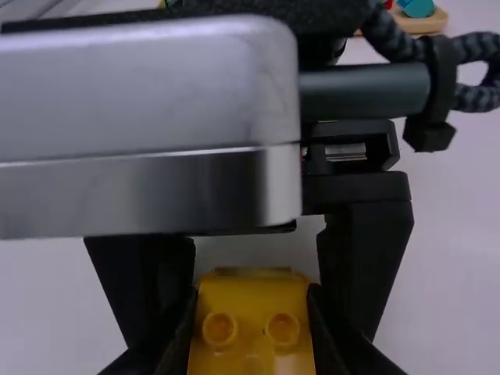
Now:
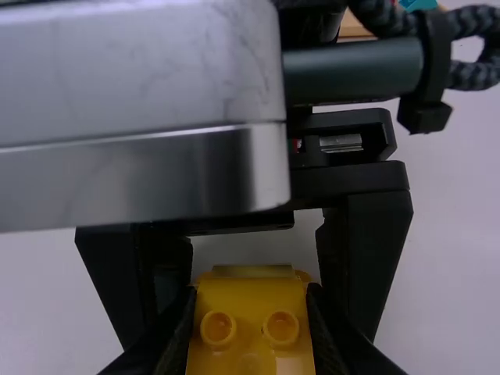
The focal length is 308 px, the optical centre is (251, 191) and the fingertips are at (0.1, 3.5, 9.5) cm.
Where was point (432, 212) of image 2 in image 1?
[431, 216]
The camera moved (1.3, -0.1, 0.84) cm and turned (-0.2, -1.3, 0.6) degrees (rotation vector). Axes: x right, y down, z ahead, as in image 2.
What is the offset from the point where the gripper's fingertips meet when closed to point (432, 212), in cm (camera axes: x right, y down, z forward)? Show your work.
Same point in image 1: (431, 216)
Lens distortion: small
Corrected for the turn = (431, 216) rotated by (0.2, 1.3, -0.6) degrees = (441, 213)
Shift in x = 441 − 432 = 9 px, too small to triangulate
Estimated depth ≈ 17.0 cm
Right of the camera = (x − centre x) × depth / focal length = (432 − 251) × 17.0 / 308 = 10.0 cm
Down from the camera = (y − centre y) × depth / focal length = (212 − 191) × 17.0 / 308 = 1.2 cm
Offset = (right, down, depth) − fingertips = (10.0, 1.2, 17.0) − (0.1, 3.5, 9.5) = (9.9, -2.3, 7.5) cm
Is that point where the fingertips would close? no
